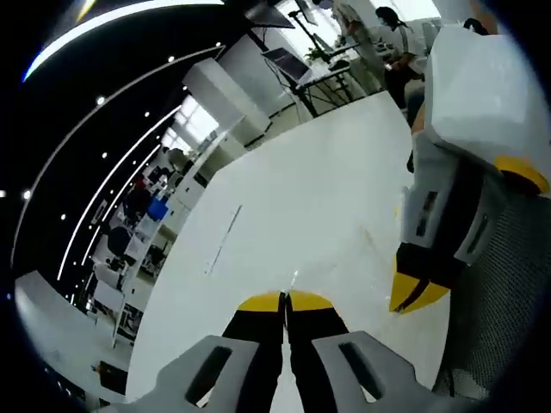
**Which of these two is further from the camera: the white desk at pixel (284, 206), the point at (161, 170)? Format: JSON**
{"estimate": "point at (161, 170)"}

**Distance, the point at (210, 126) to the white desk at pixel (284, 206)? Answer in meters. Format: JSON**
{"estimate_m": 5.35}

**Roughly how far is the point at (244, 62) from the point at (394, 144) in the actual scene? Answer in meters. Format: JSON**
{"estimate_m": 5.06}

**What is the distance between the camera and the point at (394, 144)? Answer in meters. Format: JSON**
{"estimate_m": 0.35}

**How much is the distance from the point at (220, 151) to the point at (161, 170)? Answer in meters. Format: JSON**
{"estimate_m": 2.45}

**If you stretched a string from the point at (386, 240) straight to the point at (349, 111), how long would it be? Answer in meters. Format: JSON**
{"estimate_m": 0.56}

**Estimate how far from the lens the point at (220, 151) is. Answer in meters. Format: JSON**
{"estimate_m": 3.10}

